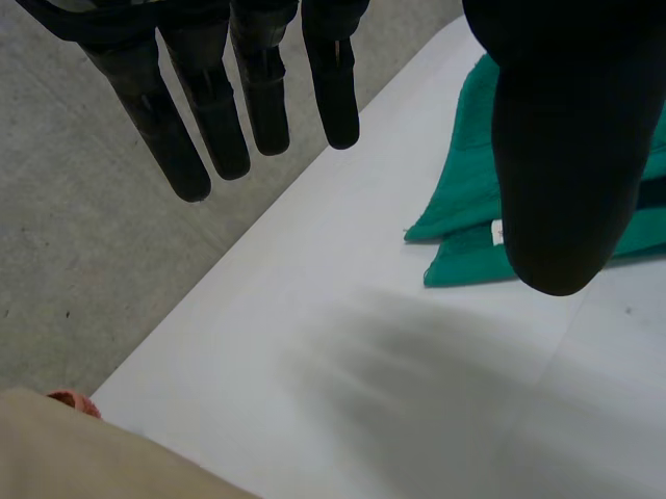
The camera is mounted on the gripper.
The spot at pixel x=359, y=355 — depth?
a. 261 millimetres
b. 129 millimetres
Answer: a
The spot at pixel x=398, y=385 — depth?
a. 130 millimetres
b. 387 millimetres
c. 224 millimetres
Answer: c
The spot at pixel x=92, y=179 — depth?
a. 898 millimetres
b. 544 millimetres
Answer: b
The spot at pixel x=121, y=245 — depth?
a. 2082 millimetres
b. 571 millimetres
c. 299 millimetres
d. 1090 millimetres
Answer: b
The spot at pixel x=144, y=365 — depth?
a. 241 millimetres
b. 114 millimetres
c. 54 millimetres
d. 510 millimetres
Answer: d
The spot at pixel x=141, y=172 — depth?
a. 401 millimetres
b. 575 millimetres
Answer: b
